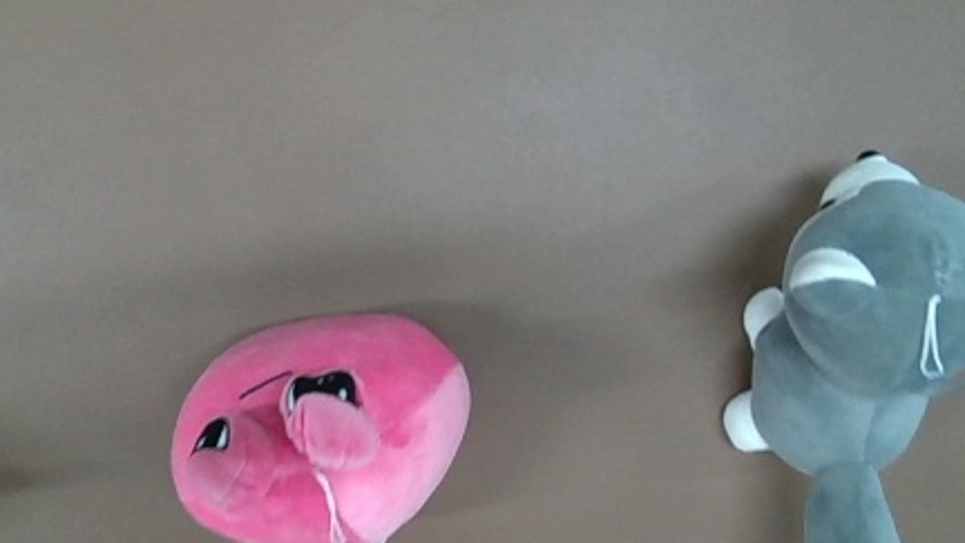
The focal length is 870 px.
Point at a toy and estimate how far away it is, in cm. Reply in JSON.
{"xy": [316, 436], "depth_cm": 42.8}
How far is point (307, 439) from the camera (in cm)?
42.9
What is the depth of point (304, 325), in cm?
56.7
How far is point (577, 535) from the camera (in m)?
0.617
